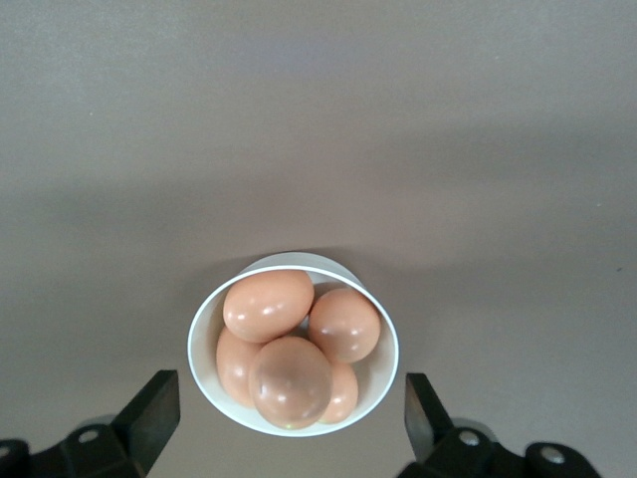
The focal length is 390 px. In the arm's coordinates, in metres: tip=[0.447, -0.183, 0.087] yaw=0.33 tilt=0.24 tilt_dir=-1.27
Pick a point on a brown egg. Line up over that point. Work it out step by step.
Brown egg: at (266, 304)
Going straight down, the gripper lands at: (301, 314)
Gap right in the picture ≈ -0.019 m
Gap up in the picture ≈ 0.011 m
Picture right, in the arm's axes = (cos(yaw), sin(yaw)) = (cos(0.33), sin(0.33)) = (0.946, 0.324)
Picture up, in the arm's axes = (-sin(yaw), cos(yaw)) = (-0.324, 0.946)
Move = gap right × picture right + gap up × picture up = -0.019 × (0.946, 0.324) + 0.011 × (-0.324, 0.946) = (-0.022, 0.004) m
Goal = tip + move = (0.447, -0.183) + (-0.022, 0.004) = (0.425, -0.179) m
Distance to move = √((-0.022)² + 0.004²) = 0.022 m
Lined up before moving (within 0.02 m)? 0.022 ≥ 0.02, so no
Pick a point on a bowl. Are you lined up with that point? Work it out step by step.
Bowl: at (374, 370)
Going straight down, the gripper lands at: (301, 314)
Gap right in the picture ≈ 0.043 m
Gap up in the picture ≈ -0.043 m
Picture right, in the arm's axes = (cos(yaw), sin(yaw)) = (cos(0.33), sin(0.33)) = (0.946, 0.324)
Picture up, in the arm's axes = (-sin(yaw), cos(yaw)) = (-0.324, 0.946)
Move = gap right × picture right + gap up × picture up = 0.043 × (0.946, 0.324) + (-0.043) × (-0.324, 0.946) = (0.055, -0.027) m
Goal = tip + move = (0.447, -0.183) + (0.055, -0.027) = (0.502, -0.210) m
Distance to move = √(0.055² + (-0.027)²) = 0.061 m
Lined up (within 0.02 m)? 0.061 ≥ 0.02, so no
